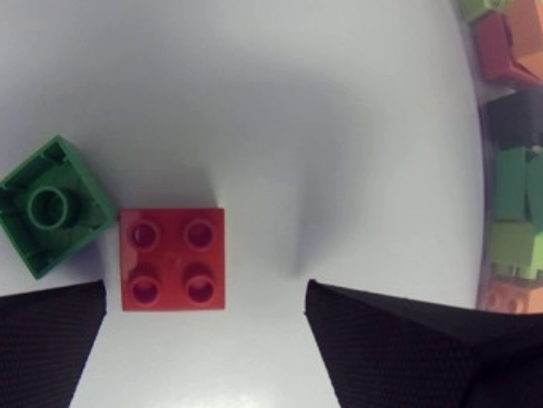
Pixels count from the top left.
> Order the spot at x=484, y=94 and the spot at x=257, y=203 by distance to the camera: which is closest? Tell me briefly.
That's the spot at x=257, y=203.
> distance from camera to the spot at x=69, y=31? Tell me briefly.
111 millimeters, roughly.
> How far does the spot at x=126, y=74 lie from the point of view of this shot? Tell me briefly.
Roughly 117 millimeters.
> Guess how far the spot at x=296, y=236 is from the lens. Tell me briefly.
Roughly 132 millimeters from the viewpoint.
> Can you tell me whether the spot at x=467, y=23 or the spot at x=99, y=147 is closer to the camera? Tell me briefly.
The closer one is the spot at x=99, y=147.
